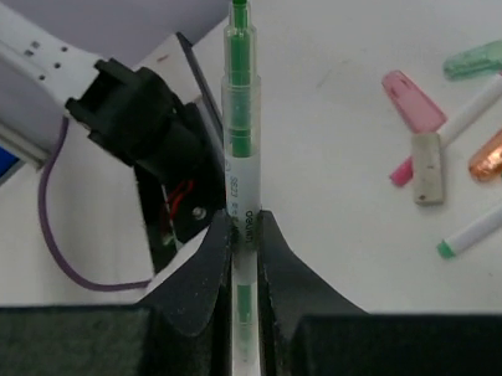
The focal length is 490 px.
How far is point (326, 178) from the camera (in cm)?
43.7
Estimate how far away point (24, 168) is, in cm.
83.2
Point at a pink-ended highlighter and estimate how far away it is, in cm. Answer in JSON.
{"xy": [420, 113], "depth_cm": 39.8}
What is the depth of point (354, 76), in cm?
48.8
